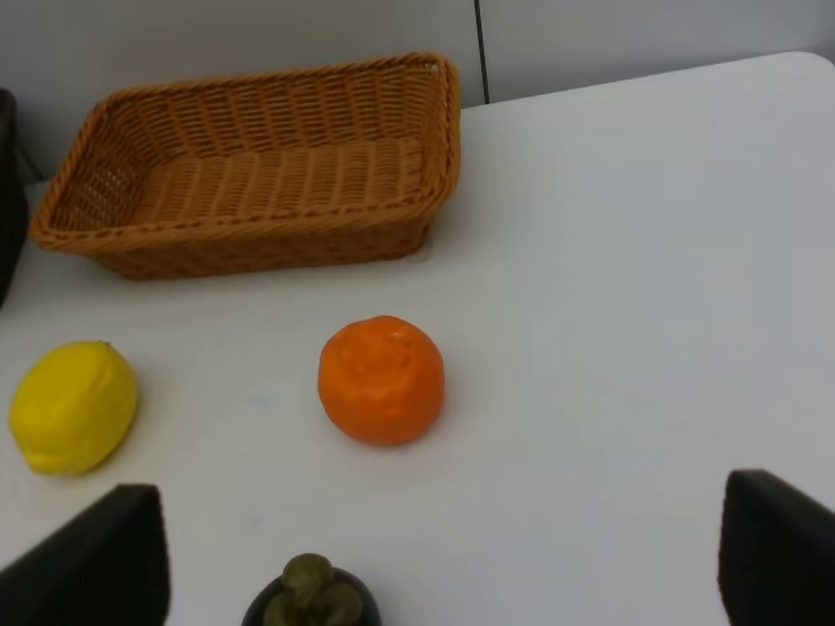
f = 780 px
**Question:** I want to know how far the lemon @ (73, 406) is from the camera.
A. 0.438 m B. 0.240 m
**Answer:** A

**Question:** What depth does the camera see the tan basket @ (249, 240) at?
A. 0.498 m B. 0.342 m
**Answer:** A

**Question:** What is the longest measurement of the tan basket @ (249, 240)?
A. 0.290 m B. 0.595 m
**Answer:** A

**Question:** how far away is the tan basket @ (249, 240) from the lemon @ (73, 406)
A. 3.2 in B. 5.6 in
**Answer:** B

